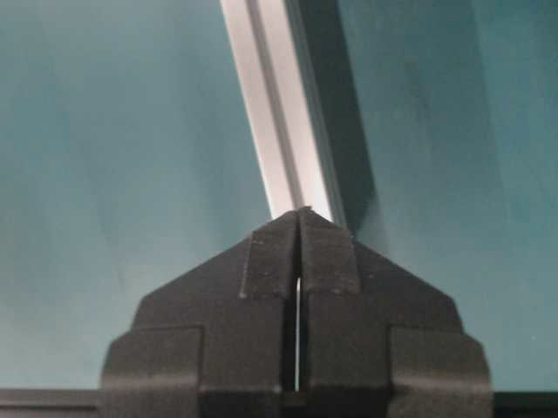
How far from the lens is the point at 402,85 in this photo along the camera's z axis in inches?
12.16

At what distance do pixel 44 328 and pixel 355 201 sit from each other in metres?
0.223

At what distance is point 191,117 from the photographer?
0.330 metres

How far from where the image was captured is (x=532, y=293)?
32.3 centimetres

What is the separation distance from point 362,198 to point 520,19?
12.4 cm

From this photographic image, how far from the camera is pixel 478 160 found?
12.25 inches

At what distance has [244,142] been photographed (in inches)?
12.92

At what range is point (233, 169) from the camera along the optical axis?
0.333m

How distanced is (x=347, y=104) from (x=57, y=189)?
0.185m

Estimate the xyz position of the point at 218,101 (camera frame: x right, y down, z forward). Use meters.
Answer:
(-0.033, -0.067, 0.325)

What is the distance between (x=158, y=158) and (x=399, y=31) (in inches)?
6.10

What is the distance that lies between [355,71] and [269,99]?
0.060 metres

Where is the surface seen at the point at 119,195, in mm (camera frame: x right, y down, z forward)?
(-96, -13, 348)

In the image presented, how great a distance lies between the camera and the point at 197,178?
338mm

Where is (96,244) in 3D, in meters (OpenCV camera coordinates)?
(-0.113, 0.017, 0.358)

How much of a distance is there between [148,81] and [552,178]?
0.232 metres

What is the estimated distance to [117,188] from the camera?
1.139ft

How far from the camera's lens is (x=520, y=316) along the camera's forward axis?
1.072 ft
